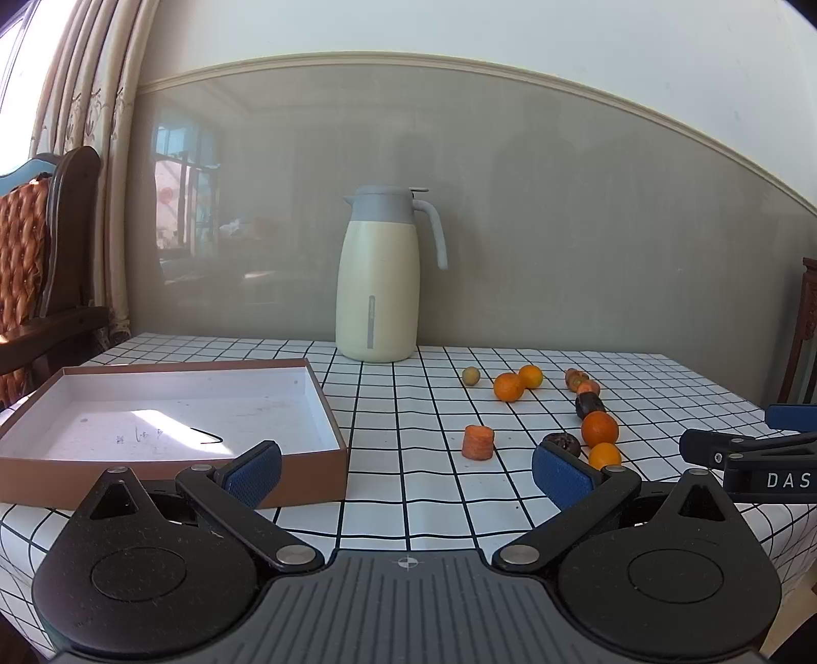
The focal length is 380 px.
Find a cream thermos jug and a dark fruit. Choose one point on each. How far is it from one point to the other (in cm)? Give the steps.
Cream thermos jug: at (378, 275), depth ≈ 55.0 cm
Dark fruit: at (588, 402), depth ≈ 41.3 cm
Difference across the image ≈ 30.7 cm
Depth difference = 55.0 - 41.3 = 13.7 cm
Straight-line distance = √(difference across the image² + depth difference²) = √(30.7² + 13.7²) = 33.6 cm
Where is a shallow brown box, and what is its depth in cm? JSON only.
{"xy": [157, 420], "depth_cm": 33.9}
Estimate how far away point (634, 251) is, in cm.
69.1
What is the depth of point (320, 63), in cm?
56.2
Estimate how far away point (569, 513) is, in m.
0.072
